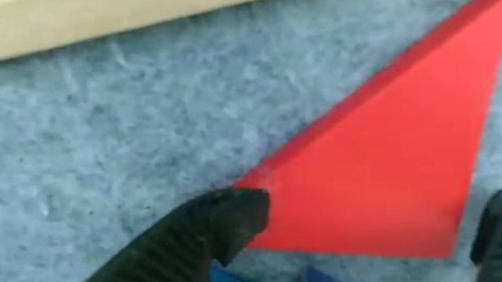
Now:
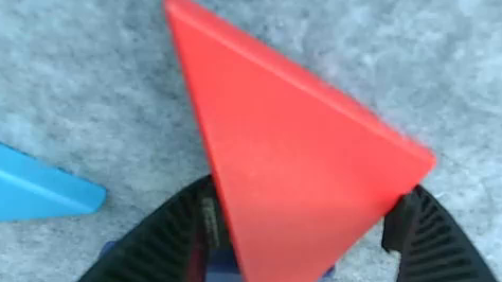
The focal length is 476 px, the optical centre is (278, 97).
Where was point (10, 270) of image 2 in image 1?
out of view
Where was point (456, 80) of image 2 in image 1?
out of view
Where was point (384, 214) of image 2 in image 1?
on the gripper
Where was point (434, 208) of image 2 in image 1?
on the gripper
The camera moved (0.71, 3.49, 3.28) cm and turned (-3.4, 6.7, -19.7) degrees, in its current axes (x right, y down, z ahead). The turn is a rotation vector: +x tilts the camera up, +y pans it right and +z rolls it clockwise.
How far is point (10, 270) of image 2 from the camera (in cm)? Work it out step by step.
Match in image 1: out of view, so can't triangulate
Estimated depth ≈ 15.2 cm
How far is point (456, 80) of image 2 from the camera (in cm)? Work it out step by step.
Match in image 1: out of view, so can't triangulate
Estimated depth ≈ 9.6 cm
